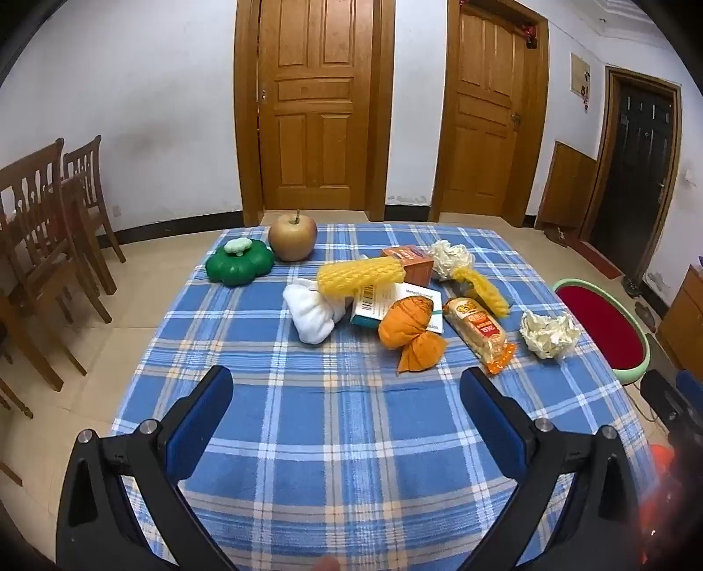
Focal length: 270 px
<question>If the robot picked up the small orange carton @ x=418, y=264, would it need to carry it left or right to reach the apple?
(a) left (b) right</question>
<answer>a</answer>
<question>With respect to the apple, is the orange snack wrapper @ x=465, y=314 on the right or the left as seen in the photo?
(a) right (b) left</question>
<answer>a</answer>
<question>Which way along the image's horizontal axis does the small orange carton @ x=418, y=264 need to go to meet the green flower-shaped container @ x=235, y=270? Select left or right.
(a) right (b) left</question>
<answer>b</answer>
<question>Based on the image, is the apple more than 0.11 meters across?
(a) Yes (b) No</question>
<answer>b</answer>
